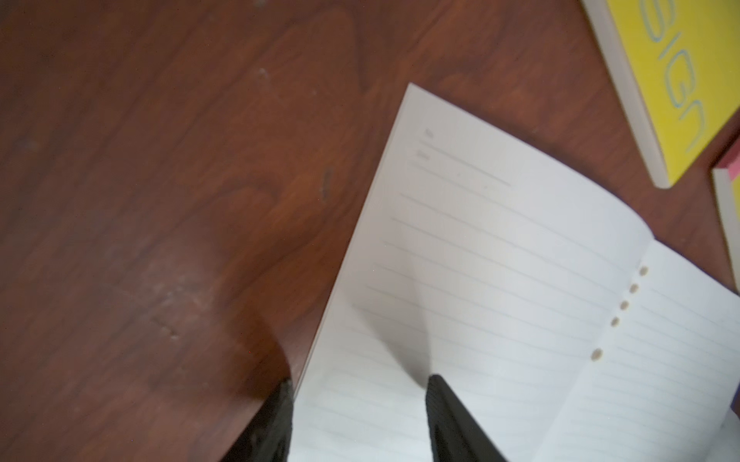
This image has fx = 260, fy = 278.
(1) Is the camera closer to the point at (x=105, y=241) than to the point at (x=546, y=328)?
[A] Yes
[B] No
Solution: [A] Yes
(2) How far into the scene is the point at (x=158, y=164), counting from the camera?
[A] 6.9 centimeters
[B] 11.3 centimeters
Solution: [A] 6.9 centimeters
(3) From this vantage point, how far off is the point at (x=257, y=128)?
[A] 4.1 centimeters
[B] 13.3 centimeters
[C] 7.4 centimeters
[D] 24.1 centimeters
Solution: [C] 7.4 centimeters
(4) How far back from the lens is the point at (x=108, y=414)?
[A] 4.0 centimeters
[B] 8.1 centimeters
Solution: [B] 8.1 centimeters
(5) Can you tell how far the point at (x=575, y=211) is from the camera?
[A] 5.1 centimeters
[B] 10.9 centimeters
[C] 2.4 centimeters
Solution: [B] 10.9 centimeters
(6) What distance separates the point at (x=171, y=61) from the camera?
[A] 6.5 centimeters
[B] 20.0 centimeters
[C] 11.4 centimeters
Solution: [A] 6.5 centimeters
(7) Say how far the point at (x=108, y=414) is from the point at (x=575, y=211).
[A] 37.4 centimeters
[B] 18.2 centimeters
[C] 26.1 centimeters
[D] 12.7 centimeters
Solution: [B] 18.2 centimeters
